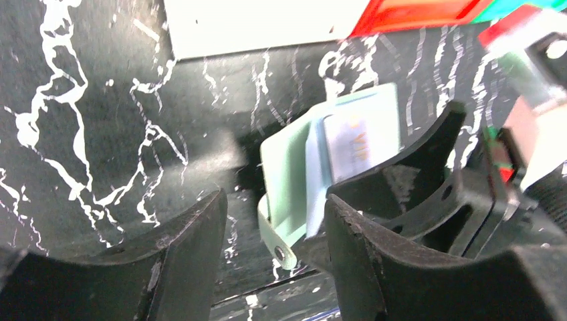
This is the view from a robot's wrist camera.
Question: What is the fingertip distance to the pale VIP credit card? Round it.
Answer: 0.14 m, roughly.

